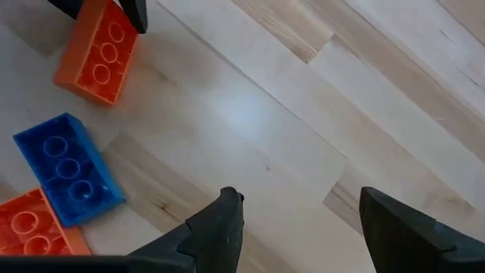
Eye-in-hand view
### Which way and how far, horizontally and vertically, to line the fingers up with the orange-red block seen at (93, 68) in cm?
left: 12.8 cm; up: 4.5 cm

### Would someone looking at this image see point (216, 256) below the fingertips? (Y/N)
Y

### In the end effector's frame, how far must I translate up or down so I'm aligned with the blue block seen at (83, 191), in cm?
down: 2.7 cm

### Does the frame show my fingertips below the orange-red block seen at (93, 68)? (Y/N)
Y

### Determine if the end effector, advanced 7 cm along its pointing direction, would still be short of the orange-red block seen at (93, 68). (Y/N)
Y

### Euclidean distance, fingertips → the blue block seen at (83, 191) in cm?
about 14.5 cm

